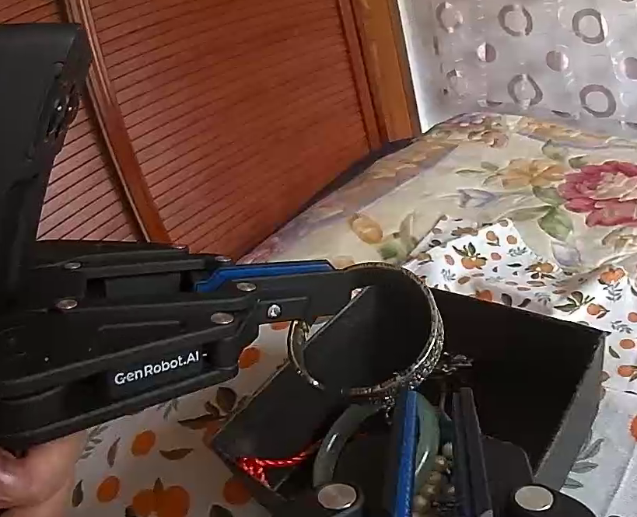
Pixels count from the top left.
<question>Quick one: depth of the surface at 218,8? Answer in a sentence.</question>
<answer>The surface at 218,8 lies at roughly 36.7 inches from the camera.</answer>
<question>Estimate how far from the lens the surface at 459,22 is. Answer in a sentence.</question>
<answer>Looking through the camera, the surface at 459,22 is about 75.2 inches away.</answer>
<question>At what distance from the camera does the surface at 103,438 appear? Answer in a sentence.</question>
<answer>The camera's distance to the surface at 103,438 comes out to 12.1 inches.</answer>
